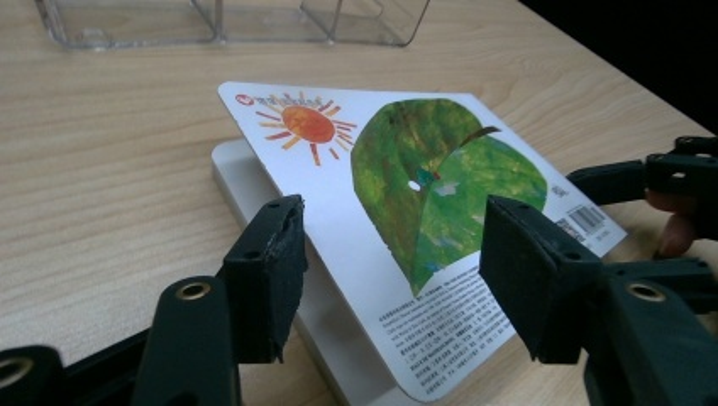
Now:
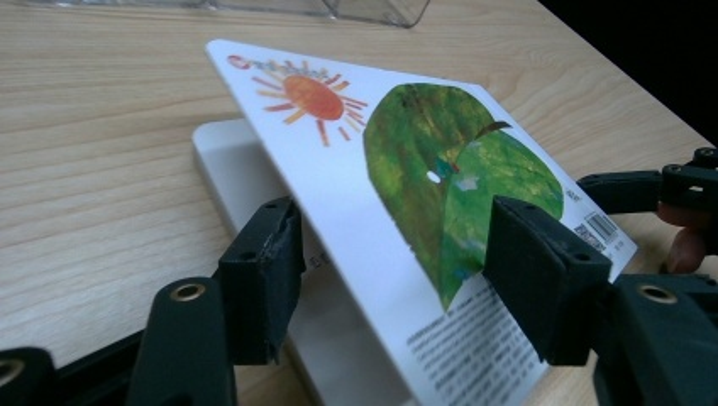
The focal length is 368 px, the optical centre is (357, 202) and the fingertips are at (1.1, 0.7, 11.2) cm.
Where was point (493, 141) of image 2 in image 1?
[478, 147]
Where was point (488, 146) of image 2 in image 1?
[472, 152]
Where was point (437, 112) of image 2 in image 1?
[423, 125]
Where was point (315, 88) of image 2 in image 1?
[310, 116]
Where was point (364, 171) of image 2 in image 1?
[351, 185]
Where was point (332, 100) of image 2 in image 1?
[325, 125]
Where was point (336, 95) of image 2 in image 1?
[328, 120]
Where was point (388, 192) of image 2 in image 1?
[371, 200]
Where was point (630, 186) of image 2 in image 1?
[616, 177]
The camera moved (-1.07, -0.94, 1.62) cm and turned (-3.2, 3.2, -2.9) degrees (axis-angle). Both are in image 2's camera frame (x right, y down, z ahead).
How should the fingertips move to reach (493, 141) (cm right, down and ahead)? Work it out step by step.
Same point in image 1: (478, 147)
Lens distortion: small
With the camera's turn undone = (478, 147) rotated by (3.2, -3.2, 2.9) degrees = (460, 133)
Parallax in x = 460 - 493 = -33 px
Pixels from centre = 460 - 357 = 103 px
Depth = (focal length * move right - pixels from centre * move ahead) / parallax = (368 * (-1.07) - 103 * 1.62) / (-33) = (-393.76 - 166.86) / (-33) = -560.62 / (-33) = 17.0 cm
Right of the camera = (x - centre x) * depth / focal length = (493 - 357) * 17.0 / 368 = 6.3 cm
Down from the camera = (y - centre y) * depth / focal length = (141 - 202) * 17.0 / 368 = -2.8 cm
From the fingertips = (right, down, depth) - fingertips = (6.3, -2.8, 17.0) - (1.1, 0.7, 11.2) = (5.2, -3.5, 5.8) cm
Between the fingers? no
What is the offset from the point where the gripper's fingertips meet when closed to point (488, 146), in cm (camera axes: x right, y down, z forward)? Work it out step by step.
Same point in image 1: (472, 152)
Lens distortion: small
With the camera's turn undone = (472, 152) rotated by (3.2, -3.2, 2.9) degrees = (454, 137)
Parallax in x = 454 - 488 = -34 px
Pixels from centre = 454 - 357 = 97 px
Depth = (focal length * move right - pixels from centre * move ahead) / parallax = (368 * (-1.07) - 97 * 1.62) / (-34) = (-393.76 - 157.14) / (-34) = -550.9 / (-34) = 16.2 cm
Right of the camera = (x - centre x) * depth / focal length = (488 - 357) * 16.2 / 368 = 5.8 cm
Down from the camera = (y - centre y) * depth / focal length = (146 - 202) * 16.2 / 368 = -2.5 cm
From the fingertips = (right, down, depth) - fingertips = (5.8, -2.5, 16.2) - (1.1, 0.7, 11.2) = (4.7, -3.2, 5.0) cm
Between the fingers? no
